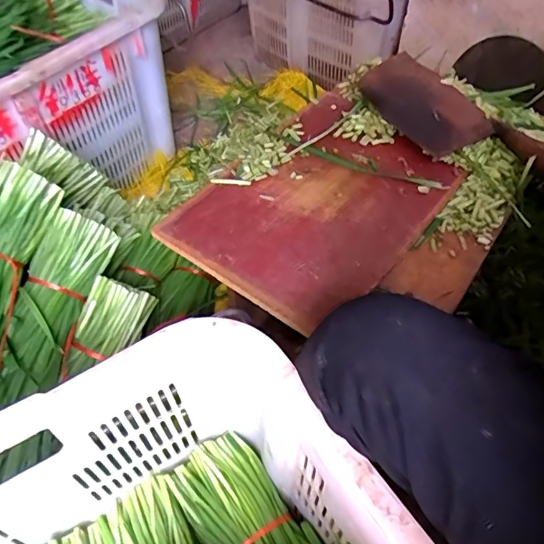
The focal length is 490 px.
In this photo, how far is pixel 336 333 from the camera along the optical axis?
326 mm

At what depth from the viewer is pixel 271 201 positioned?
591mm

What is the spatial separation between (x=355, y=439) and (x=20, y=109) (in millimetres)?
643

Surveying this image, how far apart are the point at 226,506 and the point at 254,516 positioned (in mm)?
30

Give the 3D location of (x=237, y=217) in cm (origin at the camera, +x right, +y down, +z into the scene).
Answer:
(-4.1, -6.4, 57.6)

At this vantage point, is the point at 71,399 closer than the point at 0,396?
Yes

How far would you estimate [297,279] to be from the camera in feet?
1.725

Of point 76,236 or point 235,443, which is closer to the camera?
point 235,443

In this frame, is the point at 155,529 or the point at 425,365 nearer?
the point at 425,365

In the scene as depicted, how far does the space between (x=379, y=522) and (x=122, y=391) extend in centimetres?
22.9

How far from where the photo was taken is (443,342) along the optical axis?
310mm

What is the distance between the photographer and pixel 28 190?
596mm

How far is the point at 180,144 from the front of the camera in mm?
1068

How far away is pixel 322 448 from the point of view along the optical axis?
360 mm

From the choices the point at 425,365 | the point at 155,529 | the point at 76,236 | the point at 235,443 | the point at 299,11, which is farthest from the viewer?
the point at 299,11

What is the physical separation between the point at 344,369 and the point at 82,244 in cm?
44.3

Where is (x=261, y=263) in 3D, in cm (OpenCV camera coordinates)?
(-1.2, -0.9, 54.2)

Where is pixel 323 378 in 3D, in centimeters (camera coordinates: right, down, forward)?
(3.6, 7.3, 33.5)

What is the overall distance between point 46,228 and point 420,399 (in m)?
0.514

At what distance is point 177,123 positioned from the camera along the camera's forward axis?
43.23 inches

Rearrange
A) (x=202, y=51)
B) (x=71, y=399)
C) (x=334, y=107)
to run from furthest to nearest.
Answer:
(x=202, y=51)
(x=334, y=107)
(x=71, y=399)

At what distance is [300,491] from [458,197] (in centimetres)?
38.9

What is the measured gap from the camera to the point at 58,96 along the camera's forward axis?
0.743 meters
